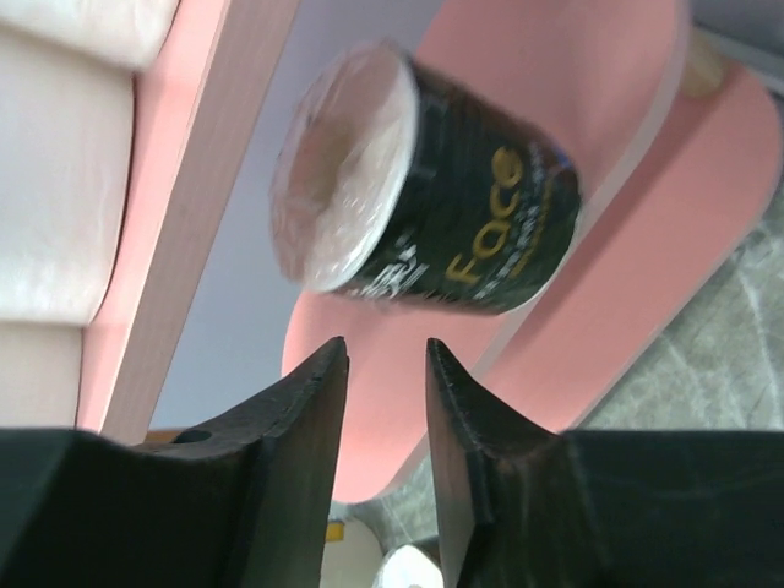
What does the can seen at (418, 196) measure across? Approximately 91 mm.
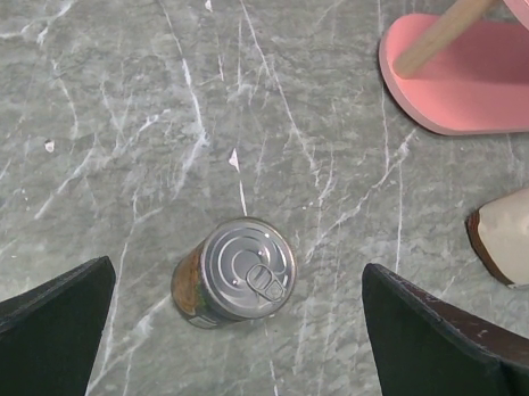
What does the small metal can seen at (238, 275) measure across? Approximately 69 mm.
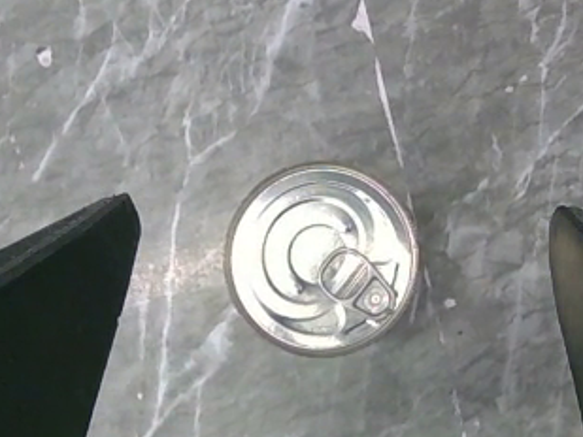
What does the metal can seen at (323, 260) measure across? Approximately 74 mm.
